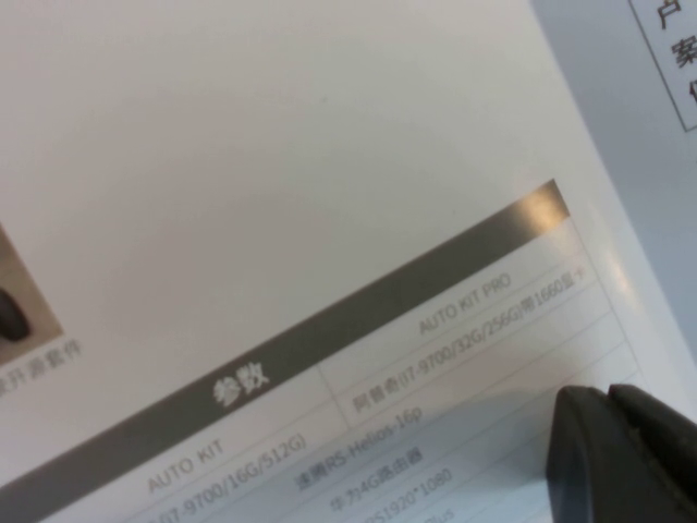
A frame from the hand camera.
Q: How far away does the spot at pixel 420,244 sit from the point where this was shot? Measure in cm. Return JSON.
A: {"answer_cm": 11.4}
Q: Give the depth of the grey bar at 328,328 relative to the camera. Measure in cm. Return JSON.
A: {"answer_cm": 11.0}
Q: depth from camera for the spot at pixel 449,48
Measure in cm. Return JSON.
A: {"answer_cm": 11.6}
